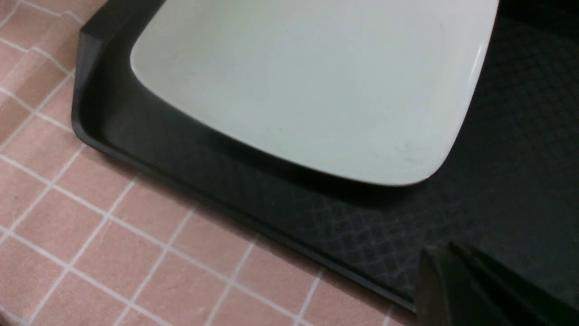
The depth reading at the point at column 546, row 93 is thirty-three centimetres.
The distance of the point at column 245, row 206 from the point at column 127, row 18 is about seventeen centimetres.
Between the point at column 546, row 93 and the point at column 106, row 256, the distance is thirty-five centimetres.
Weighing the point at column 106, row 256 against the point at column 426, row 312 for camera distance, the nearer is the point at column 426, row 312.
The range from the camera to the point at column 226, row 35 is thirty-four centimetres.
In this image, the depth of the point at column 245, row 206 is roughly twenty-nine centimetres.
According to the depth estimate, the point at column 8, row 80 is thirty-two centimetres from the camera.
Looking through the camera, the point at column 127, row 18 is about thirty-one centimetres away.
